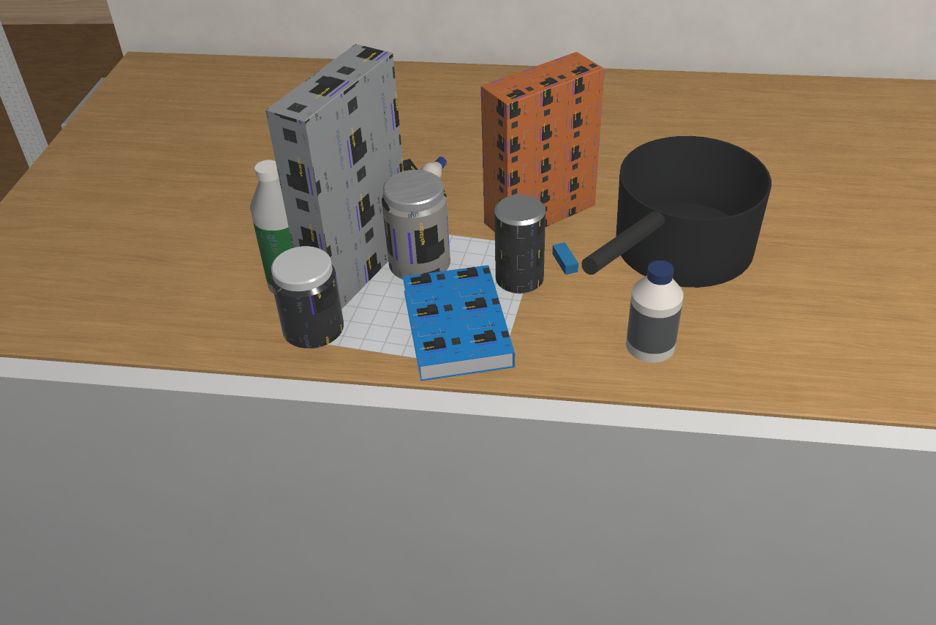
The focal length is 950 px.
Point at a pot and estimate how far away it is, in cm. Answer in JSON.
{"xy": [689, 192], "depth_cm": 140.5}
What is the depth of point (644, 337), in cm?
115.5
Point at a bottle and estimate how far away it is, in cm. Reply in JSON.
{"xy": [654, 314], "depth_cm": 112.5}
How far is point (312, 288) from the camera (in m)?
1.149
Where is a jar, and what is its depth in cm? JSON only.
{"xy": [416, 223], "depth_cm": 123.1}
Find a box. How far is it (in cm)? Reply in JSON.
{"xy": [340, 161], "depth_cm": 115.4}
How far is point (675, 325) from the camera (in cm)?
114.8
